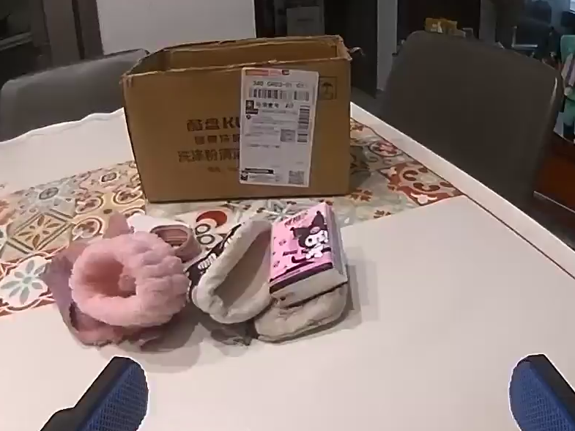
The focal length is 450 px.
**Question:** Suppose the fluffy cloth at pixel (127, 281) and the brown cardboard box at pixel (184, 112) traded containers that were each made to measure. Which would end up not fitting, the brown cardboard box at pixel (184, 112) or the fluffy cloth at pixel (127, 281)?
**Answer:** the brown cardboard box

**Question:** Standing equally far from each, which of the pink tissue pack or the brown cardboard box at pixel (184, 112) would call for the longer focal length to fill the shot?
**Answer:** the pink tissue pack

